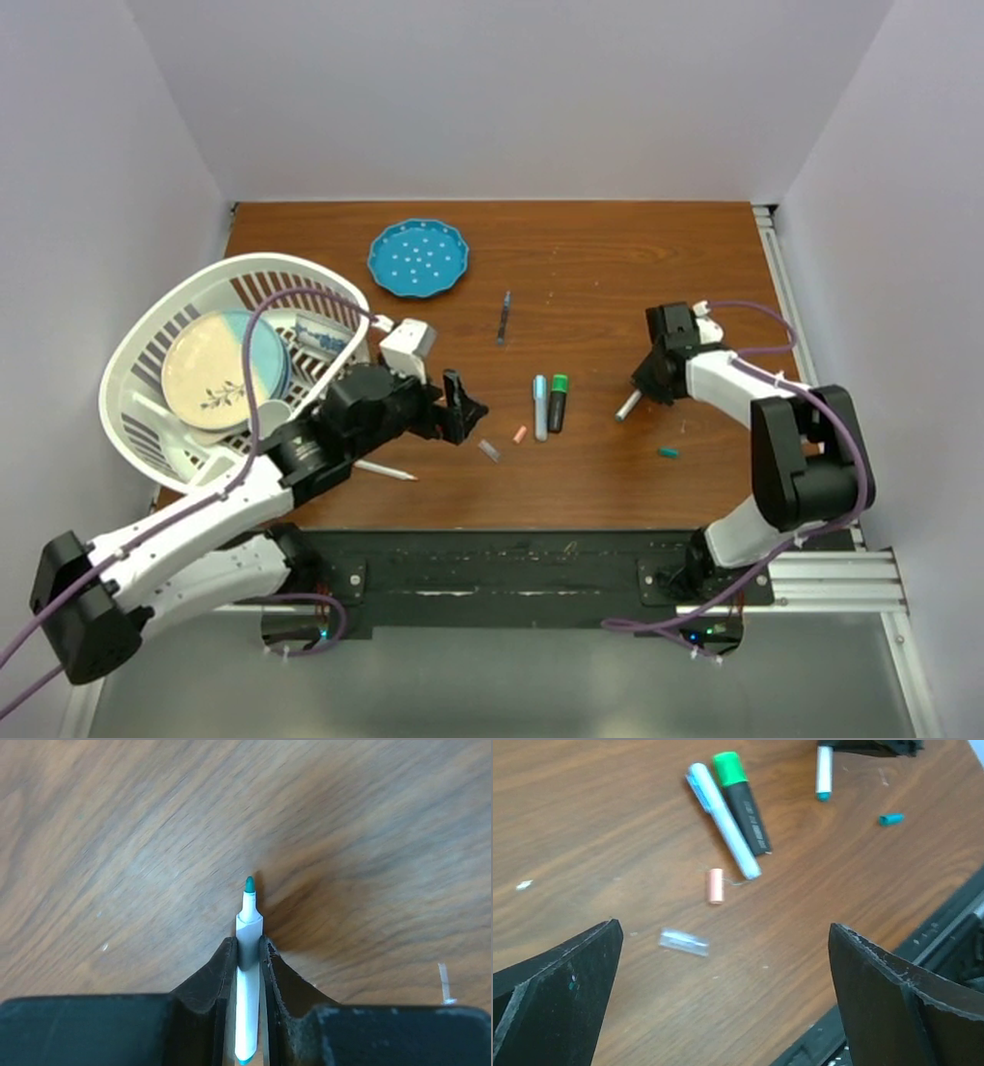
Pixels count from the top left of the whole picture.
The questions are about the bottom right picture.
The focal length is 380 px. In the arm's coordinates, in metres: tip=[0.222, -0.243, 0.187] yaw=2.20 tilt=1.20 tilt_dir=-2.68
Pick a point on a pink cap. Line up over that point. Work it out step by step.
Pink cap: at (715, 886)
Spot straight below the gripper: (645, 963)
Offset right in the picture ~ 0.053 m
Offset up in the picture ~ 0.068 m
Picture right, in the arm's axes = (cos(yaw), sin(yaw)) = (cos(2.20), sin(2.20)) = (-0.589, 0.808)
Picture up, in the arm's axes = (-sin(yaw), cos(yaw)) = (-0.808, -0.589)
Move = offset right * picture right + offset up * picture up = 0.053 * (-0.589, 0.808) + 0.068 * (-0.808, -0.589) = (-0.086, 0.003) m
Target = tip + move = (0.222, -0.243) + (-0.086, 0.003) = (0.136, -0.240) m
Distance to move = sqrt((-0.086)**2 + 0.003**2) = 0.086 m
Already lined up (within 0.02 m)? 0.086 >= 0.02, so no
